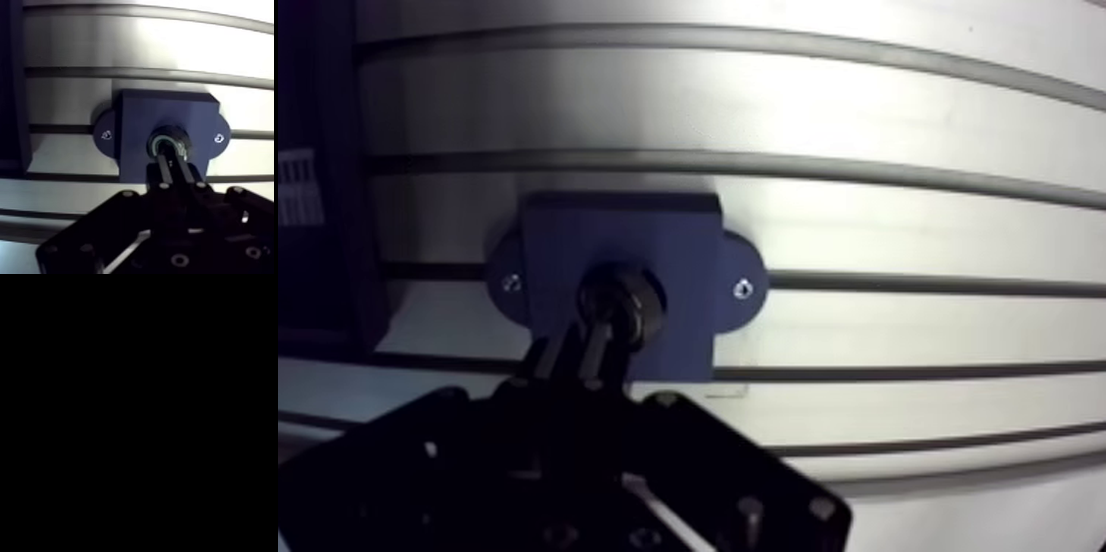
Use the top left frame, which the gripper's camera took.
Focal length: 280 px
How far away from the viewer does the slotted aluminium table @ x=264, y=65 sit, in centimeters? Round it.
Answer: about 22 centimeters
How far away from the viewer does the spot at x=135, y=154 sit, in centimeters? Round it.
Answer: about 22 centimeters
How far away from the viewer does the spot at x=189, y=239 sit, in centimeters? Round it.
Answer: about 10 centimeters
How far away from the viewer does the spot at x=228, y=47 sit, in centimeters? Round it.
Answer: about 21 centimeters
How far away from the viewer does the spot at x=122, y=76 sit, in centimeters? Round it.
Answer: about 22 centimeters
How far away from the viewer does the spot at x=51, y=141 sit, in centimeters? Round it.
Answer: about 24 centimeters
